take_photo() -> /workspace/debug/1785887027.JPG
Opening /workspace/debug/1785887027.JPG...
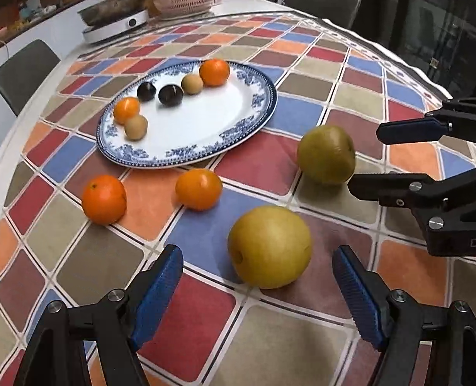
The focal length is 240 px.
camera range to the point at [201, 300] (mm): 142
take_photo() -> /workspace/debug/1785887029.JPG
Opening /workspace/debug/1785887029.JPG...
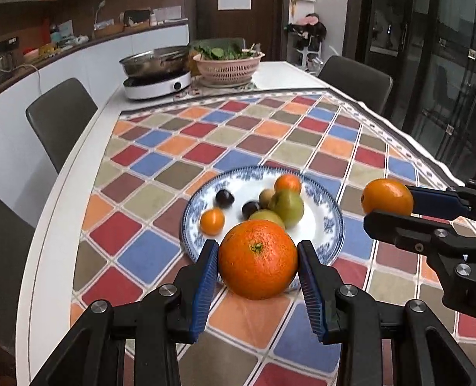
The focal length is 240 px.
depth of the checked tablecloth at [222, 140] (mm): 490
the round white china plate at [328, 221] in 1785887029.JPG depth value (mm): 304
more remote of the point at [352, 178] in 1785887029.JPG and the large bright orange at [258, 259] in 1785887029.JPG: point at [352, 178] in 1785887029.JPG
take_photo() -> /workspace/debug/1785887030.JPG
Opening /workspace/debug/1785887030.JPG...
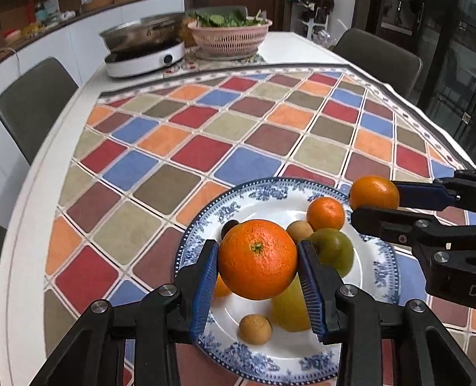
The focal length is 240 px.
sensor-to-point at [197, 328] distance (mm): 69
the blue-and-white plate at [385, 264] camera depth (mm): 196
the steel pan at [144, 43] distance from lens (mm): 495
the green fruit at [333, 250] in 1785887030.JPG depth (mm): 174
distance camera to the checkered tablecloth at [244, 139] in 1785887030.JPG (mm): 345
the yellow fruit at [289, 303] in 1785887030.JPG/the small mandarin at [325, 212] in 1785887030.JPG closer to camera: yellow fruit
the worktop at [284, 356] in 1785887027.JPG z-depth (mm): 116
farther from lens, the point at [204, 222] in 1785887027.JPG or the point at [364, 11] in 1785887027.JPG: point at [364, 11] in 1785887027.JPG
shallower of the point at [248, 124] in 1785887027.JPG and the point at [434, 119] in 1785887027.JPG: point at [434, 119] in 1785887027.JPG
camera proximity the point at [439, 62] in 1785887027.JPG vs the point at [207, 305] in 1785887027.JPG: point at [207, 305] in 1785887027.JPG
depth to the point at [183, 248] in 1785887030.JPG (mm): 219
